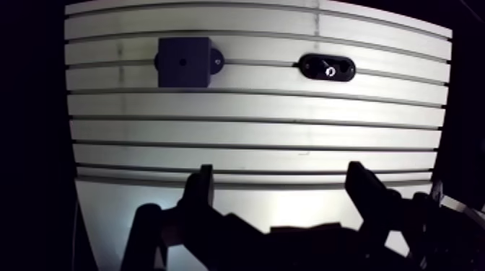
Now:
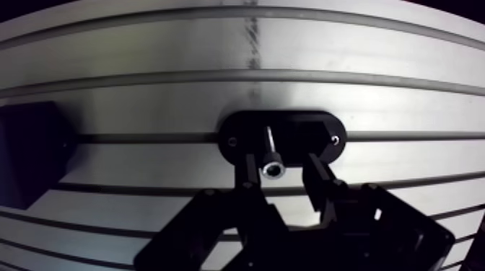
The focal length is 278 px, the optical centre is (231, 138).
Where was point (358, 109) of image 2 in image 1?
[360, 58]
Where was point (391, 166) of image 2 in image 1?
[378, 88]
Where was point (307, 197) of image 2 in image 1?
[340, 99]
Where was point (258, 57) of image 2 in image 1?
[318, 31]
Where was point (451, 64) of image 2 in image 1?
[407, 41]
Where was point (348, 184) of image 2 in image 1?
[357, 95]
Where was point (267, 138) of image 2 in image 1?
[324, 63]
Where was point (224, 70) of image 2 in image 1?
[302, 35]
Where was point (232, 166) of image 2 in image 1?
[307, 79]
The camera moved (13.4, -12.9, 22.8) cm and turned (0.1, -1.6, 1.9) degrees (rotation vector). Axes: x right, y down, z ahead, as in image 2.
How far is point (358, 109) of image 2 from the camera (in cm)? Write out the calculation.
Match in image 1: (360, 58)
Lens distortion: too large to triangulate
Estimated depth ≈ 21.5 cm
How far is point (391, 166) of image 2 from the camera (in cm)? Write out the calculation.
Match in image 1: (378, 88)
Lens distortion: too large to triangulate
Estimated depth ≈ 23.1 cm
